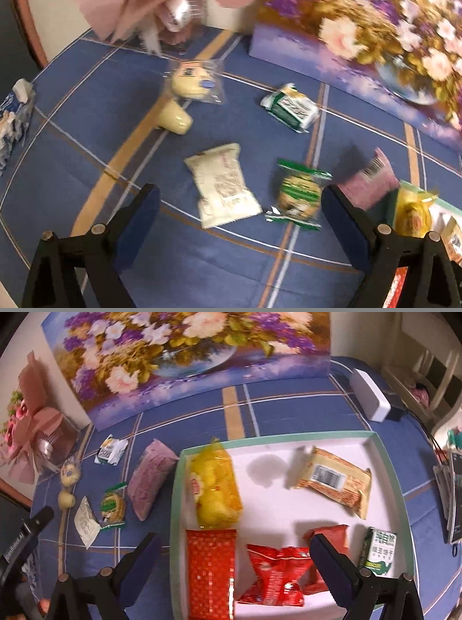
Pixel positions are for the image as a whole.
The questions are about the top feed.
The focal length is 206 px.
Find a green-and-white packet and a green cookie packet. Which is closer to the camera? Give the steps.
Green-and-white packet: pixel (291, 108), depth ≈ 27.8 cm
Green cookie packet: pixel (299, 194), depth ≈ 21.3 cm
Compare the depths: 21.3 < 27.8
Answer: green cookie packet
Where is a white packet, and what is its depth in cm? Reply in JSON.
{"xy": [223, 185], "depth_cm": 21.7}
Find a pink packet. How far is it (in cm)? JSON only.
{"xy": [369, 182], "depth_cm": 20.4}
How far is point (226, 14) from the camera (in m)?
0.414
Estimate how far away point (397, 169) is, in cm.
26.4
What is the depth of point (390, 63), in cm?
27.9
